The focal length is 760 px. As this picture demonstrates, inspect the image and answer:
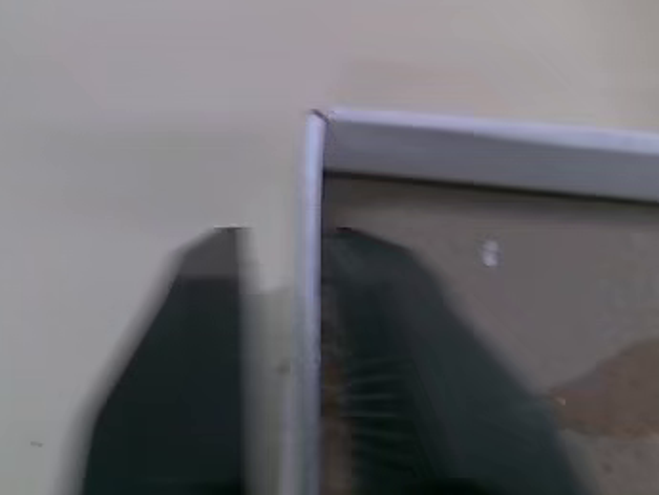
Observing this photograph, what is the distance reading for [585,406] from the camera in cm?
11.2

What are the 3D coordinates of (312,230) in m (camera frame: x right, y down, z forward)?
(-0.002, -0.002, 0.098)

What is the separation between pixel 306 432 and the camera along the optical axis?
0.090m

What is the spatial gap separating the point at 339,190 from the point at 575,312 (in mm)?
38

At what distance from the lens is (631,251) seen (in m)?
0.119

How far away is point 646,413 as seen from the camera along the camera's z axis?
113mm

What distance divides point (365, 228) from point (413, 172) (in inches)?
0.45

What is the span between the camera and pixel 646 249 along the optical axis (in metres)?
0.119

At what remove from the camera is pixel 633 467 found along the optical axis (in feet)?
0.362

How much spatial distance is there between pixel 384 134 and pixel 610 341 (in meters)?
0.044

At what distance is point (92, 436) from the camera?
0.065 m

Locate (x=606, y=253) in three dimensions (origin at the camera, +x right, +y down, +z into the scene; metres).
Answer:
(0.040, 0.001, 0.118)

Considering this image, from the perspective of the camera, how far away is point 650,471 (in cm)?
11.1

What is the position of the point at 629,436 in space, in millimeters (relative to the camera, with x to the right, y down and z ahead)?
(41, 26, 112)

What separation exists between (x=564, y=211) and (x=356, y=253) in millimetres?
47

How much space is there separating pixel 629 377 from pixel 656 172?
3.0 cm

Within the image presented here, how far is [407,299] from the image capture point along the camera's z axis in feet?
0.256

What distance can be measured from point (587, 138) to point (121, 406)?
7.8 cm
